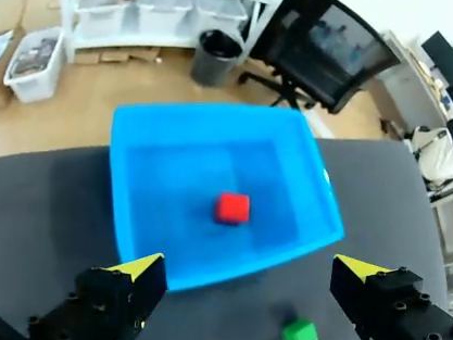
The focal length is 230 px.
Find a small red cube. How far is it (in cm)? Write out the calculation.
Location: (231, 208)
Edge pixels: (214, 208), (249, 208)
Apparent size = 249 − 214 = 35 px
True size ≈ 3.7 cm
Distance from the camera = focal length × true size / apparent size = 230 × 3.7 / 35 = 24.3 cm
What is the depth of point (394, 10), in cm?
155.0
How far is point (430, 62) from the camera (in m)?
1.962
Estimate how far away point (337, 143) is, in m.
0.420
